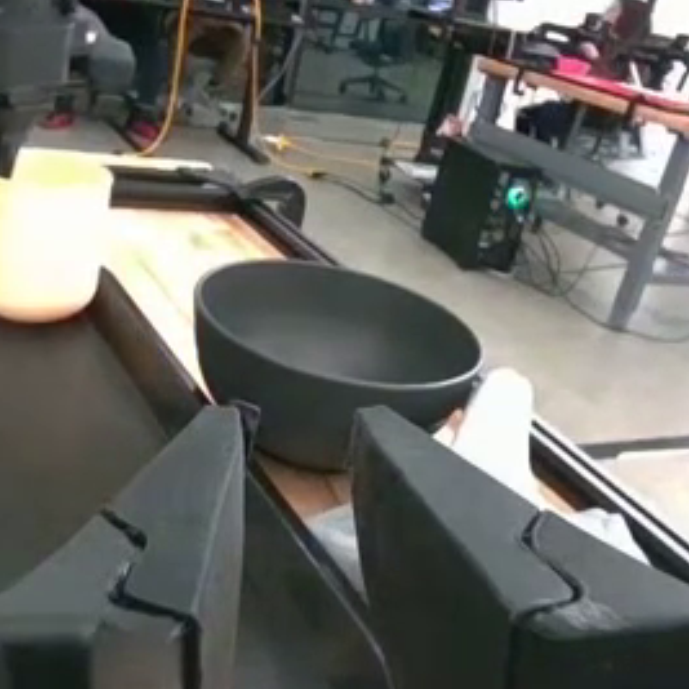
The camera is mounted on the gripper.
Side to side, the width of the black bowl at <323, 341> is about 12 cm.
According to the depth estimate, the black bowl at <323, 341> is 50 cm from the camera.
